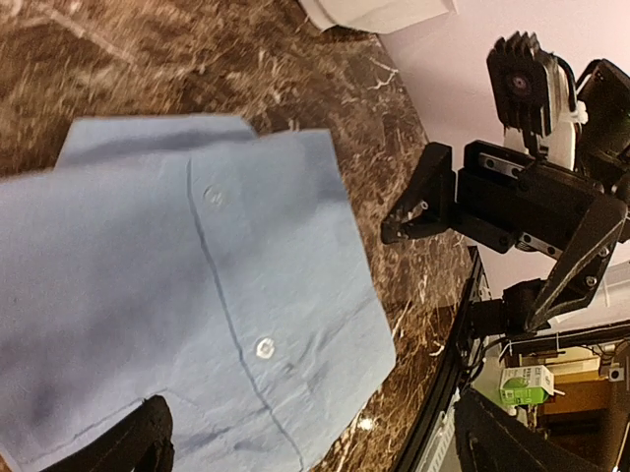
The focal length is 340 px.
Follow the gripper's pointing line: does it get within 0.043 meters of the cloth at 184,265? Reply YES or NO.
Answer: NO.
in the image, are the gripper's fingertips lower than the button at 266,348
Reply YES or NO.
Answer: YES.
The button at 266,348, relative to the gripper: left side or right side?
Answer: Left, judging by the image.
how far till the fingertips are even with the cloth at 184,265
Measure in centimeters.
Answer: Something like 7.3 centimeters.
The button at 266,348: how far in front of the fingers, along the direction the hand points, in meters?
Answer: Still 0.073 meters.
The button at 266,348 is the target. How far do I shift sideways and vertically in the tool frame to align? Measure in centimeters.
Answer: You'd move 2.5 centimeters to the left and 3.9 centimeters down.
